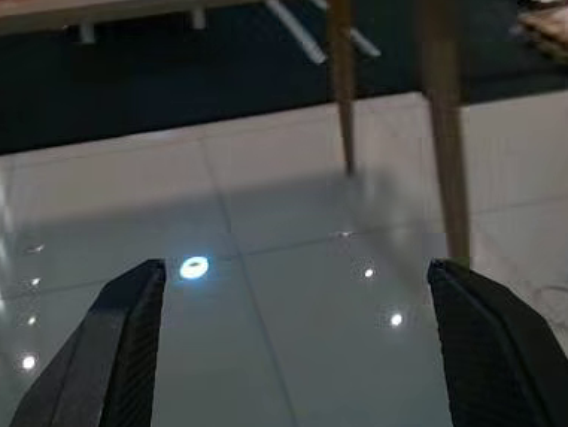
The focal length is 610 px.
Is the spot at pixel (488, 335) nearer to the point the photo was taken from than the spot at pixel (346, 96)? Yes or no? Yes.
How far does the spot at pixel (97, 350) lie from the point of view of this shot? Approximately 3.1 inches.
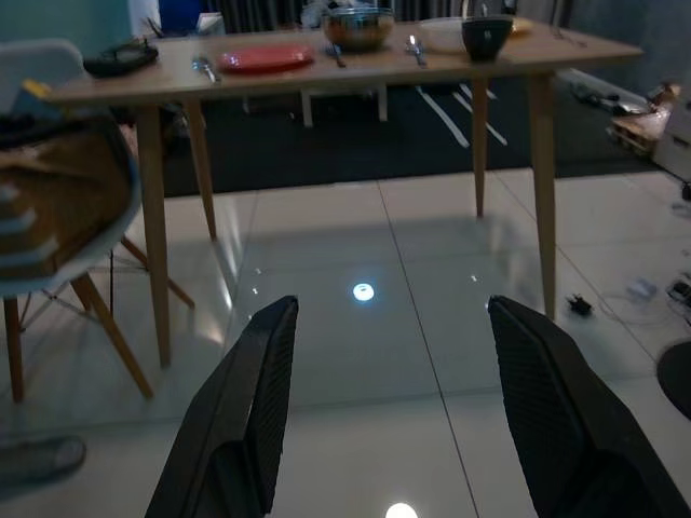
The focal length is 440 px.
Is the spot at pixel (617, 426) nearer to the point the photo was taken from than the spot at pixel (457, 416)? Yes or no? Yes.
How far does the spot at pixel (149, 131) lie from the point of view of this shot? Approximately 34.7 inches.
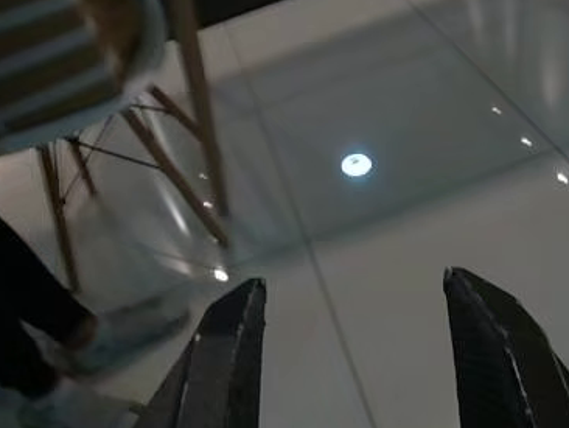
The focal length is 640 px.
Is the spot at pixel (195, 279) nearer to the point the photo was taken from than the spot at pixel (42, 64)? Yes or no? No.
How far does the spot at pixel (487, 355) lie from the point of view of this shot? Approximately 3.2 inches.
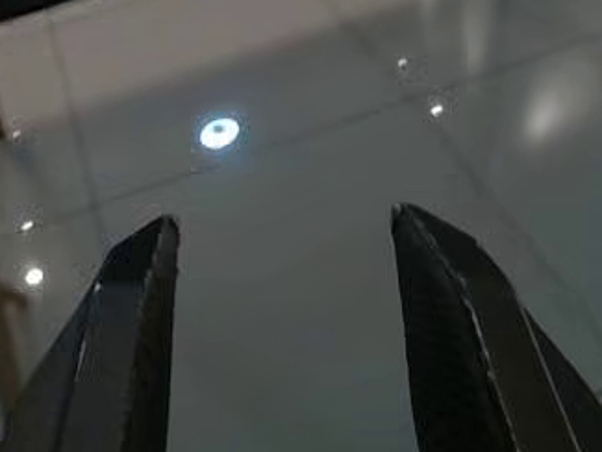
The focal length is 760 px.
How far does the spot at pixel (432, 304) lie from the point of view of this shot? Approximately 3.6 inches.
